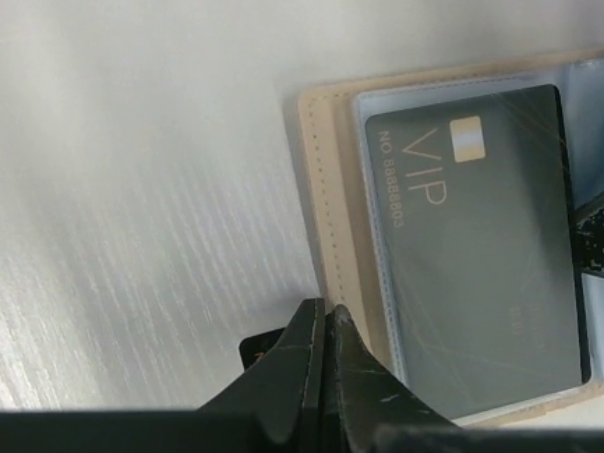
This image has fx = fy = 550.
### Tell me the distance from the viewpoint to pixel x=350, y=128.
5.9 inches

### Who is nearer to the camera, pixel x=191, y=333 or pixel x=381, y=404?
pixel x=381, y=404

### If I drew a straight line from pixel x=350, y=128 to pixel x=381, y=404, how long would it be?
3.5 inches

